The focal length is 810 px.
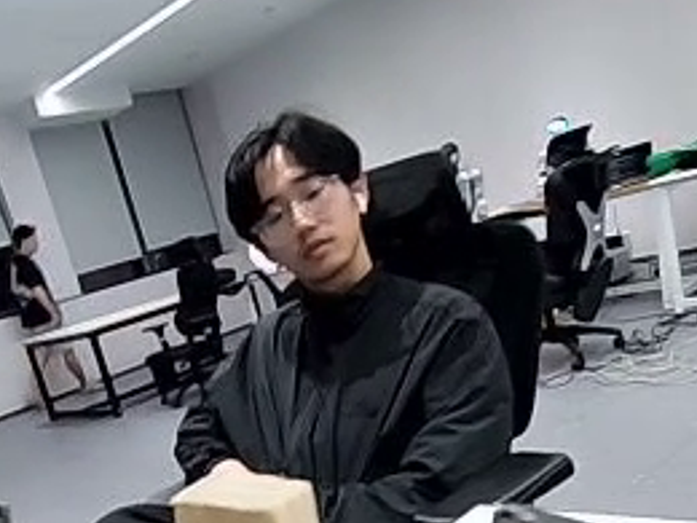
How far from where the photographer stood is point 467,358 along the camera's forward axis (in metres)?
1.061

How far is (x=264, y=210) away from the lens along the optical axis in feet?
3.617

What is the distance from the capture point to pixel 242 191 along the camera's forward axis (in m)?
1.111

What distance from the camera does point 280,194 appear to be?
1088 mm

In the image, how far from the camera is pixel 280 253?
1112 mm

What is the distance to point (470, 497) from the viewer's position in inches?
37.06
